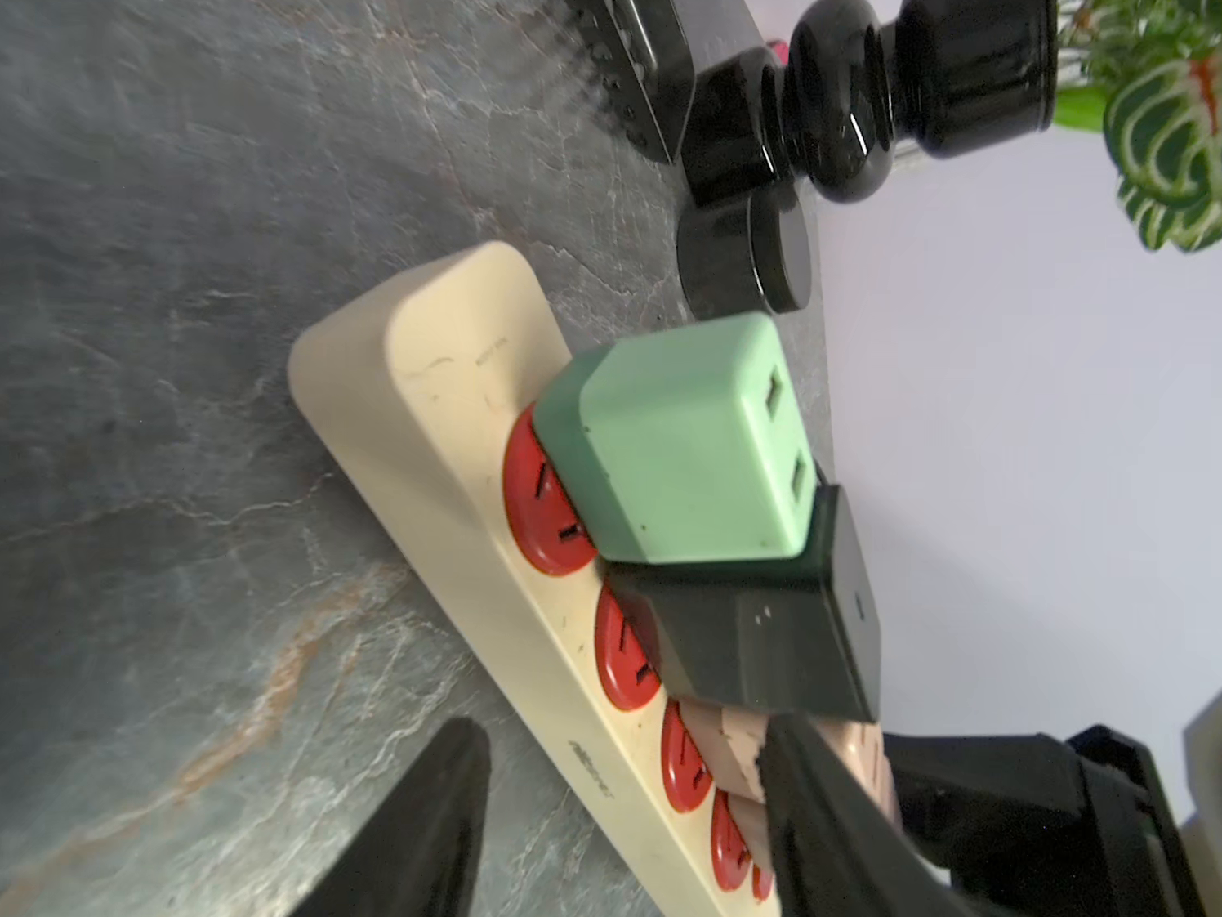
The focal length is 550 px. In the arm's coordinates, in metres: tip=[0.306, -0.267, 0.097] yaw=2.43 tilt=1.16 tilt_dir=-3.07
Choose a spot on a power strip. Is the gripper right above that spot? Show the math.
Power strip: pixel (416, 376)
Where the gripper would land: (350, 695)
Error right in the picture ≈ -0.031 m (measured in the arm's xy plane; from this camera angle, the point appears right of the landing spot)
Error up in the picture ≈ 0.058 m
Picture right, in the arm's axes = (cos(yaw), sin(yaw)) = (cos(2.43), sin(2.43)) = (-0.757, 0.653)
Picture up, in the arm's axes = (-sin(yaw), cos(yaw)) = (-0.653, -0.757)
Move = error right × picture right + error up × picture up = -0.031 × (-0.757, 0.653) + 0.058 × (-0.653, -0.757) = (-0.014, -0.064) m
Target = tip + move = (0.306, -0.267) + (-0.014, -0.064) = (0.292, -0.331) m
Distance to move = √((-0.014)² + (-0.064)²) = 0.066 m
Lined up (within 0.02 m)? 0.066 ≥ 0.02, so no
